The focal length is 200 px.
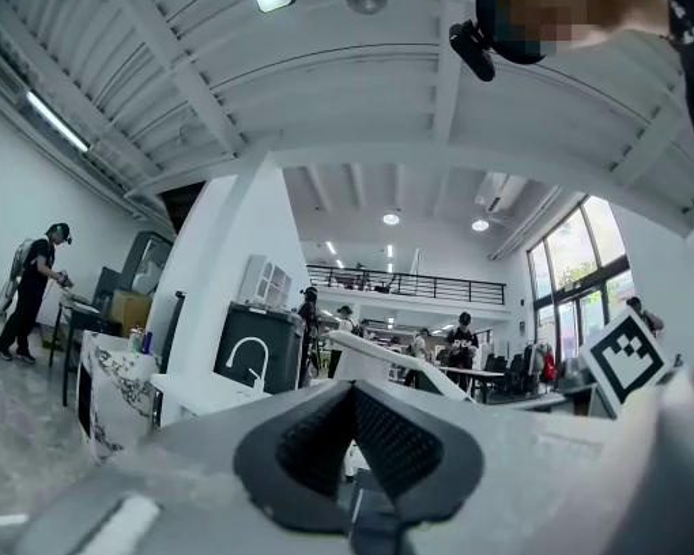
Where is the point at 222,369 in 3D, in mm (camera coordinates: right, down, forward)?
(-880, 652, 1258)

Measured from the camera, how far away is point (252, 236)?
153.2 cm

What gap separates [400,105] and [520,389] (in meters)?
5.768

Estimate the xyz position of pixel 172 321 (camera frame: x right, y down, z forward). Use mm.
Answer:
(-1655, 422, 1584)

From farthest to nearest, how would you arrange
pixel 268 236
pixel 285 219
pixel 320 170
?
pixel 320 170 → pixel 285 219 → pixel 268 236

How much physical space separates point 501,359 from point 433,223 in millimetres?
4594

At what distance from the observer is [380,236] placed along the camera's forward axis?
21.232ft

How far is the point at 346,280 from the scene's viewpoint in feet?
22.105

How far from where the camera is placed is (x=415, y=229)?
649.6cm

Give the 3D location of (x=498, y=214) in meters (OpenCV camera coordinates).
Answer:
(4.358, -1.820, 4.986)

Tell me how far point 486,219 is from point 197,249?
6854 mm

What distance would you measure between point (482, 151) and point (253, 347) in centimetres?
216.7

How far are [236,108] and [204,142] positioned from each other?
0.670m

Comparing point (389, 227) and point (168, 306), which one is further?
point (389, 227)

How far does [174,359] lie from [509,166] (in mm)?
2754

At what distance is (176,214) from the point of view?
105.19 inches

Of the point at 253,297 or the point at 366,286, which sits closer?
the point at 253,297

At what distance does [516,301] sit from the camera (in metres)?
4.967

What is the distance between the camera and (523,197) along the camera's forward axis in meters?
4.141

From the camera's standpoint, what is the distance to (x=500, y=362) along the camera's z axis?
14.338ft

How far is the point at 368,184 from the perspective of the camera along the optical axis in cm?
565.8

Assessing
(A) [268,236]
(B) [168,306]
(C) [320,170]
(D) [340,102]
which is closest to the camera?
(D) [340,102]

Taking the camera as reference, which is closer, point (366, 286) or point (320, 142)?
point (320, 142)
